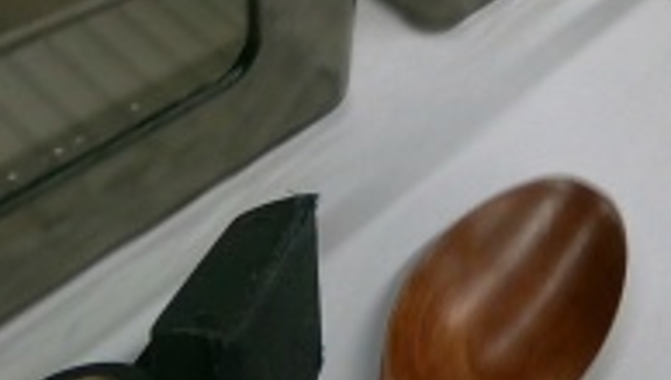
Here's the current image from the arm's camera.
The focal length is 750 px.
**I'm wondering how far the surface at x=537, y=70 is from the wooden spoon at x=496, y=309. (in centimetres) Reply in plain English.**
A string stretched from the wooden spoon at x=496, y=309 to the surface at x=537, y=70 would measure 9 centimetres.

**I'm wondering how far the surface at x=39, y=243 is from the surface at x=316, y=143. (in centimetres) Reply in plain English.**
A string stretched from the surface at x=316, y=143 to the surface at x=39, y=243 would measure 7 centimetres.

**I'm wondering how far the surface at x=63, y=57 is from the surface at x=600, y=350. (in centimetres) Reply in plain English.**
A string stretched from the surface at x=600, y=350 to the surface at x=63, y=57 would measure 15 centimetres.

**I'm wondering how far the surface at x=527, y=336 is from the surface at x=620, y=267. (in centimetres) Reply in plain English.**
A string stretched from the surface at x=620, y=267 to the surface at x=527, y=336 would measure 3 centimetres.

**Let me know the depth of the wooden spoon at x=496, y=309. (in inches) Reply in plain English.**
The wooden spoon at x=496, y=309 is at a depth of 6 inches.

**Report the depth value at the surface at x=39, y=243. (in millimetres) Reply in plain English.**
The depth of the surface at x=39, y=243 is 155 millimetres.

